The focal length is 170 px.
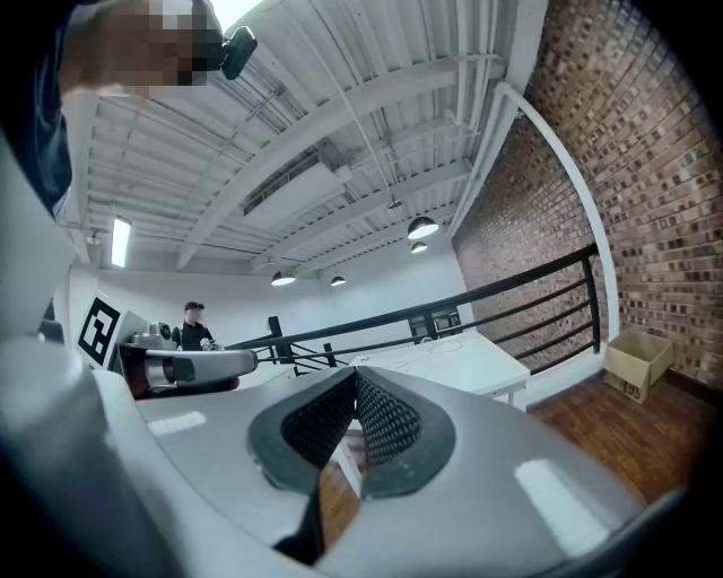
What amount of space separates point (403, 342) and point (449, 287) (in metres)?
4.972

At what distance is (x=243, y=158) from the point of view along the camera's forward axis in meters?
1.426

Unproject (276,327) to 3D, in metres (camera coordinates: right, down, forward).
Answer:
(-1.620, 0.845, 3.083)

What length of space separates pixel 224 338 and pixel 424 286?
5942 mm

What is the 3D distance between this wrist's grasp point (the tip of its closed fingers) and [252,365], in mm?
97

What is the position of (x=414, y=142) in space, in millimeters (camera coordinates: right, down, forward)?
(733, -1900, 1829)

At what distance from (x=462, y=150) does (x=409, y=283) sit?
4282 mm

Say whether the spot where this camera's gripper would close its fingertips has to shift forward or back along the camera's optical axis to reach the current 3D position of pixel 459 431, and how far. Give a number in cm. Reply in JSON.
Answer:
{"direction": "back", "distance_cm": 6.2}

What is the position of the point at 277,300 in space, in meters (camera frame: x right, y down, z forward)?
(-2.449, 0.482, 4.801)

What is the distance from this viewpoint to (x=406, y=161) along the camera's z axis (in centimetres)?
224.3

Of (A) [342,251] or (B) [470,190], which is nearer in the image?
(B) [470,190]

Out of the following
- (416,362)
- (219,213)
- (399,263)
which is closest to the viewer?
(416,362)

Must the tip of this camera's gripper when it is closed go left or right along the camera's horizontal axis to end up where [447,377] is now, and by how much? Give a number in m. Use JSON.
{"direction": "right", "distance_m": 0.332}

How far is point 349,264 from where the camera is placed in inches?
258.55

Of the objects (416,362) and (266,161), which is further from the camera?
(266,161)

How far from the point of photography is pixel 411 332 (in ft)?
18.477

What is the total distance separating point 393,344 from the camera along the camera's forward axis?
126.7 cm

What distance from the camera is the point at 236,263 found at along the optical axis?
12.502ft

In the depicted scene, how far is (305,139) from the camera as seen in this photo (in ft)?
4.044

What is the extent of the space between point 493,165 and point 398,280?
4.517 meters

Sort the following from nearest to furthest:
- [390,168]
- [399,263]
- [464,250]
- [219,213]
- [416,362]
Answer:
[416,362] < [219,213] < [390,168] < [464,250] < [399,263]

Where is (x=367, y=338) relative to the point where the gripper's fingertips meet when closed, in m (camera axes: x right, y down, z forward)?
(0.312, 1.861, 5.826)

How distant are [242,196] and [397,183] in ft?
7.941

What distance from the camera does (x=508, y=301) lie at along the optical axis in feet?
8.185

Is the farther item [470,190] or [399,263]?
[399,263]

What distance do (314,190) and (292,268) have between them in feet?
13.571

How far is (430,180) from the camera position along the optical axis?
2484 mm
